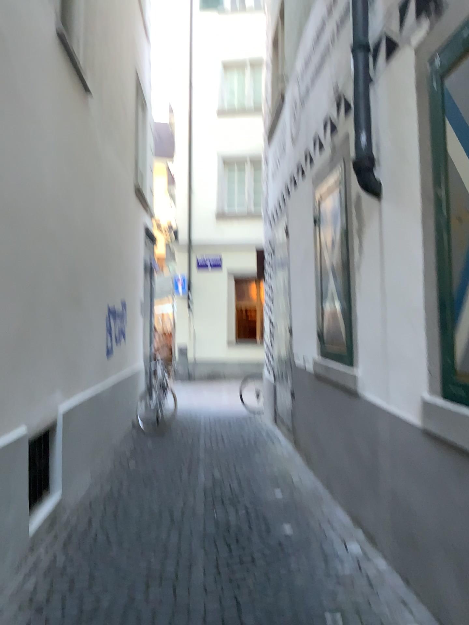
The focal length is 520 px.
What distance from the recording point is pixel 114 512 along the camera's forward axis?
3834 millimetres

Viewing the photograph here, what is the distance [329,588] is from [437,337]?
144 cm

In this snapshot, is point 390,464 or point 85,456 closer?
point 390,464

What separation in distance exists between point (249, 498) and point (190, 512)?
0.56m

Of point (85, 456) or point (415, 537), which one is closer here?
point (415, 537)

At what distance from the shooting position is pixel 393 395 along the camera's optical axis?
290 centimetres

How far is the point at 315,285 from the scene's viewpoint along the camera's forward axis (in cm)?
473

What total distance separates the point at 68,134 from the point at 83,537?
2.97 metres

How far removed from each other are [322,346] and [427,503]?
2194mm

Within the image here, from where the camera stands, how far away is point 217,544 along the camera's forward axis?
11.0 feet

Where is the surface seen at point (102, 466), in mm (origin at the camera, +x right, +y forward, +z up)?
(-1239, 4918, -1520)

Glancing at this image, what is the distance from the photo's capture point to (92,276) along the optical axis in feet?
16.4

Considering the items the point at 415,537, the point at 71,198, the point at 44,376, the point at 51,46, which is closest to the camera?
the point at 415,537

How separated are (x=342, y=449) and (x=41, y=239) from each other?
8.50 feet

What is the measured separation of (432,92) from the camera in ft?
7.41

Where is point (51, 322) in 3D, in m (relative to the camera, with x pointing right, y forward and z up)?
(-1.26, 3.59, -0.11)

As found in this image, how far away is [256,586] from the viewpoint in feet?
9.11

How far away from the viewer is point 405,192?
2654 millimetres

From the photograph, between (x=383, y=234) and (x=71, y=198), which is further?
(x=71, y=198)

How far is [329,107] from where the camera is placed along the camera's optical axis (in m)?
4.01

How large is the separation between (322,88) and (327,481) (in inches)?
128

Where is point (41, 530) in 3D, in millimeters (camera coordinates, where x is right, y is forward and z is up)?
(-1214, 3287, -1418)

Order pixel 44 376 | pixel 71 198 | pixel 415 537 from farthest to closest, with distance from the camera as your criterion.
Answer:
1. pixel 71 198
2. pixel 44 376
3. pixel 415 537
